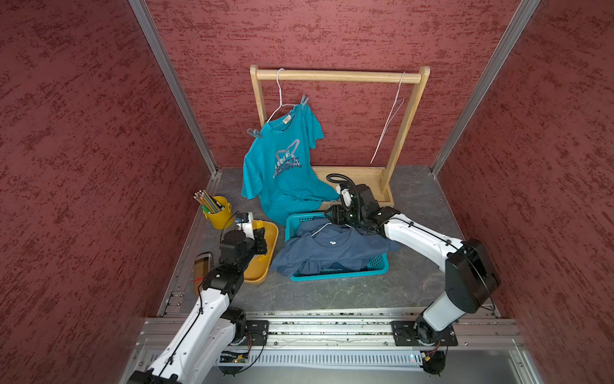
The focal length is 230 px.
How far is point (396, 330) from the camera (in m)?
0.757
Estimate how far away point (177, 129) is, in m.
0.957
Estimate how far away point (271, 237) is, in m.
0.921
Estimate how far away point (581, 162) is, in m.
0.584
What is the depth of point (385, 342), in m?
0.740
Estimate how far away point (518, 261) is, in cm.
76.1
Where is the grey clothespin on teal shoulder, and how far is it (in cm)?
(255, 133), 70.9 cm
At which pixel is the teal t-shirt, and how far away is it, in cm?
(280, 169), 99.3 cm
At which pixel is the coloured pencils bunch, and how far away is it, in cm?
(210, 204), 92.6 cm
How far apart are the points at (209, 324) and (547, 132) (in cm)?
103.3
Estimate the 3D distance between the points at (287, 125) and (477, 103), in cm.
78.3
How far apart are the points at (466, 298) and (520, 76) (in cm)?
75.9
